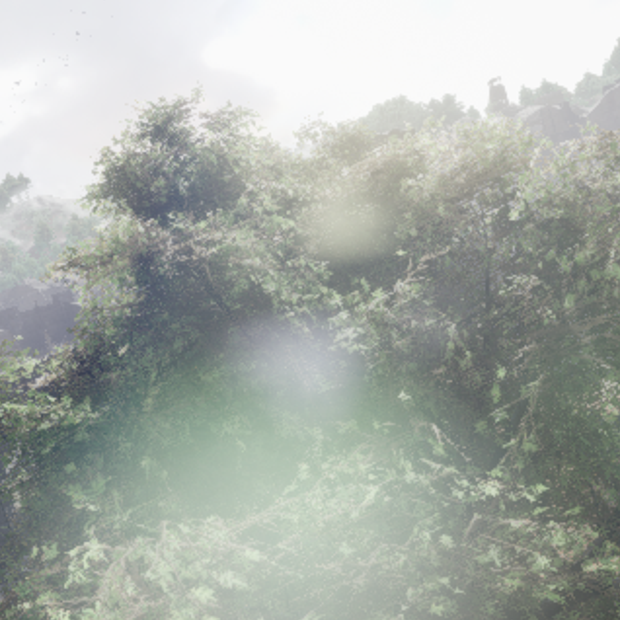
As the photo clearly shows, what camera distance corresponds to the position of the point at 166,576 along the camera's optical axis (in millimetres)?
1750

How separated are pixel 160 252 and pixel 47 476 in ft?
5.40

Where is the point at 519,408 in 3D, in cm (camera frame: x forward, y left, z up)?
(417, -141, -65)

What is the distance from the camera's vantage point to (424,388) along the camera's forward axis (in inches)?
164

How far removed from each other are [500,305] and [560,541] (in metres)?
1.99

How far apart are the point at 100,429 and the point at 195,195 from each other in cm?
411

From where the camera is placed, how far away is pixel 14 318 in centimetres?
5469

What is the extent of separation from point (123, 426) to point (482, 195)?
3.58 m

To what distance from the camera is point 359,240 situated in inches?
285

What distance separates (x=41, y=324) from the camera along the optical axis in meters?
56.9

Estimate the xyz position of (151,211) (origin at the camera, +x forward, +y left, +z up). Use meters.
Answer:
(7.60, 1.92, 1.22)

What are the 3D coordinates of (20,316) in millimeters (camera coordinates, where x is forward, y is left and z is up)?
(55395, 25253, -447)

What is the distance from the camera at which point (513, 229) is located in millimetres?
4887

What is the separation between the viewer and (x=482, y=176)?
5335 mm

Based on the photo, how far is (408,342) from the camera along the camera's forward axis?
4380 mm

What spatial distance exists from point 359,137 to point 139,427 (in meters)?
8.30

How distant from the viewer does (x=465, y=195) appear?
531 cm
